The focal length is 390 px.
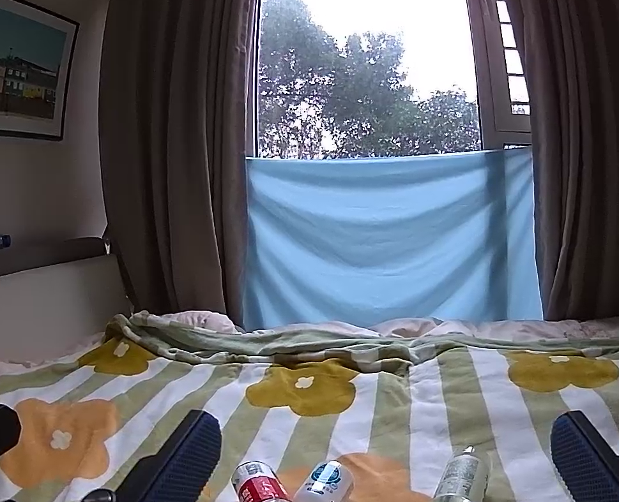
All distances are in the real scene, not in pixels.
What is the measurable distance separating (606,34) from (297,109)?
1185 millimetres

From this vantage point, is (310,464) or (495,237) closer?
(310,464)

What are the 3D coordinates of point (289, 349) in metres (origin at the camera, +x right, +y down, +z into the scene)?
(-0.053, 0.243, 0.958)

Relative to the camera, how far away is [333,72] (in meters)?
1.414

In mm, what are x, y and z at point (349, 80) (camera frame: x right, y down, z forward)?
(126, -659, 1404)

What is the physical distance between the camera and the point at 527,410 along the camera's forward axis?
1.833ft

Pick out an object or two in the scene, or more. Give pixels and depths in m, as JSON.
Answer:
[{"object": "blue logo", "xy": [326, 473], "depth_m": 0.449}]

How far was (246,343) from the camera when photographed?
3.352 feet

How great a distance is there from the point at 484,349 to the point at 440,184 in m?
0.677

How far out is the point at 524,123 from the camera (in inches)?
48.15

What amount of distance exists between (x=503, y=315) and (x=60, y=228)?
1.678 meters

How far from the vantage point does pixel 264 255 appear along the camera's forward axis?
1476mm

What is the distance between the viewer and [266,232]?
1465 mm

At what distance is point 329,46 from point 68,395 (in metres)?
1.435

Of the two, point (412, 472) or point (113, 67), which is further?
point (113, 67)

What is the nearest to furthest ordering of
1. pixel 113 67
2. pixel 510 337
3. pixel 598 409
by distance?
pixel 598 409 → pixel 510 337 → pixel 113 67

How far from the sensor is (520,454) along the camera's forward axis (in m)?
0.473

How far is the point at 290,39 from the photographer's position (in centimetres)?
143.9
